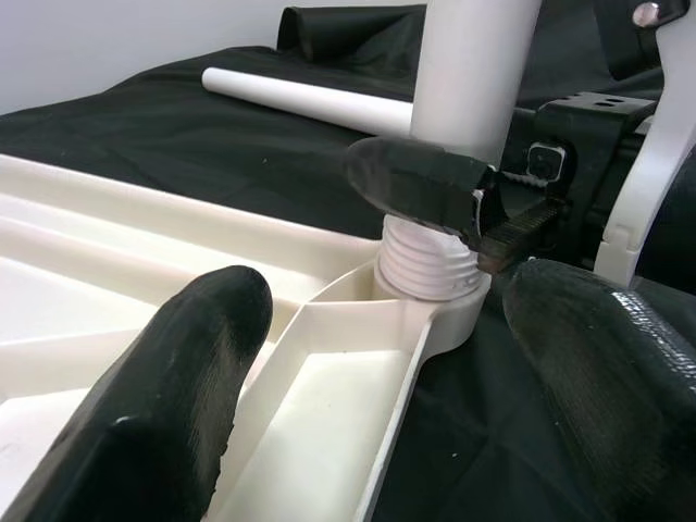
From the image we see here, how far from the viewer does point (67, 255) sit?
0.207 meters

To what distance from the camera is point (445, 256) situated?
0.161 metres

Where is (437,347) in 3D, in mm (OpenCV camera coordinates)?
(36, 38, 191)

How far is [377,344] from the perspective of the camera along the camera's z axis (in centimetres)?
18.3

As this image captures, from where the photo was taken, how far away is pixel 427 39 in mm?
143

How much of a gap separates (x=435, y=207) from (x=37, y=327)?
0.171 m

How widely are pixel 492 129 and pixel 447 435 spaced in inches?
4.59

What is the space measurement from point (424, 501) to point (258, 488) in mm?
58

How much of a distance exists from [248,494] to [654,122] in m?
0.158

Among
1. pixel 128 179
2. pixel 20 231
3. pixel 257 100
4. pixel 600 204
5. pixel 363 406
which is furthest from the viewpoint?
pixel 257 100

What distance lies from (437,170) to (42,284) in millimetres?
189

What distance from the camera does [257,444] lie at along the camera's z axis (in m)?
0.150

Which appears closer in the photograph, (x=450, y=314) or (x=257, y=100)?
(x=450, y=314)

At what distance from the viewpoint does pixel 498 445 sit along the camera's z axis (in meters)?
0.172

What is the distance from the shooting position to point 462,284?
6.78 inches

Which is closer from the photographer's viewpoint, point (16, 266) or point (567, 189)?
point (567, 189)

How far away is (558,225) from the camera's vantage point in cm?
14.0

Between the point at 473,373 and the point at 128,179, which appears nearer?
the point at 473,373

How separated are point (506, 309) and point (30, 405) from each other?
16.4 centimetres

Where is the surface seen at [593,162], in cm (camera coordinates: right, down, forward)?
(7.0, -2.8, 12.9)

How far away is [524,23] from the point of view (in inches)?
5.09

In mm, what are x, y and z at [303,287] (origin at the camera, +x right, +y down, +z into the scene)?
(-24, 13, 214)

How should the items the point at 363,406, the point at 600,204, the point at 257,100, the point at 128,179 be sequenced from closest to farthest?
the point at 600,204 → the point at 363,406 → the point at 128,179 → the point at 257,100
